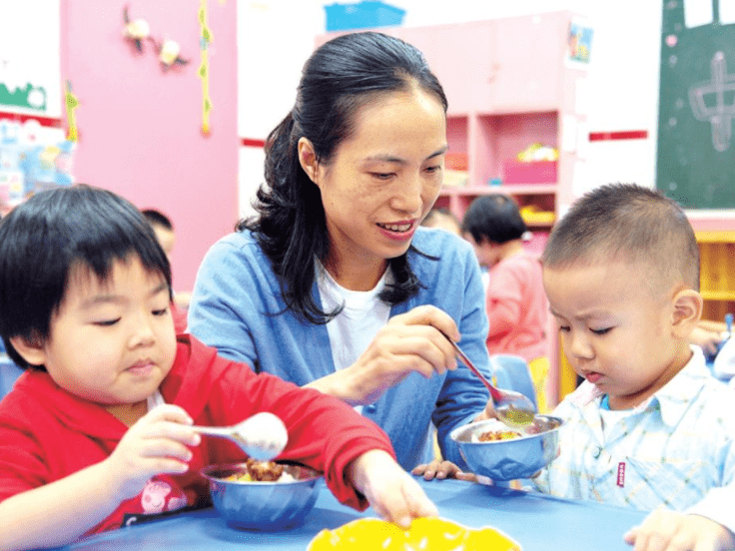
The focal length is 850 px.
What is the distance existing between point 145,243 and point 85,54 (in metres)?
4.67

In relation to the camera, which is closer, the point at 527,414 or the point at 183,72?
the point at 527,414

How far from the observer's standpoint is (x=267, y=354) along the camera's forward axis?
1574 millimetres

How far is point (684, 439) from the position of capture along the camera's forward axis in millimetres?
1287

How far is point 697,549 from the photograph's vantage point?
91cm

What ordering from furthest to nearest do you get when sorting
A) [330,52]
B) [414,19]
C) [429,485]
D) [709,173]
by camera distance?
[414,19] > [709,173] > [330,52] > [429,485]

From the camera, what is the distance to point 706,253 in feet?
18.1

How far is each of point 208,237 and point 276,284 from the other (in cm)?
498

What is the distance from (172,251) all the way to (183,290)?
940 millimetres

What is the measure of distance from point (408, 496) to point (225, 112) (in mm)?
5869

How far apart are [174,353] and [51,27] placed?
15.0ft

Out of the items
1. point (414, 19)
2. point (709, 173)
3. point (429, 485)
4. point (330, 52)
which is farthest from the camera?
point (414, 19)

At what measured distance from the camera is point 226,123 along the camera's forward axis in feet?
21.5

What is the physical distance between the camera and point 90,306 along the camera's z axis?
3.48 ft

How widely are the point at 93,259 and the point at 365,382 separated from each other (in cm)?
46

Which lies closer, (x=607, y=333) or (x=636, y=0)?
(x=607, y=333)

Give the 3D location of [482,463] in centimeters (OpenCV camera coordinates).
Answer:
(16, 26, 116)

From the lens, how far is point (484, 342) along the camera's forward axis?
173 centimetres

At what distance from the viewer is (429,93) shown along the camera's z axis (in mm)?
1497

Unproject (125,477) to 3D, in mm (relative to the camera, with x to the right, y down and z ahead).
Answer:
(-256, 214, 896)

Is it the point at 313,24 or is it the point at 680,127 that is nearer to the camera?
the point at 680,127

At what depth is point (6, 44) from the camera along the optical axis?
475cm

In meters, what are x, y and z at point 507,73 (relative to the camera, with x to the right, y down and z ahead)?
(1.04, -1.51, 6.36)
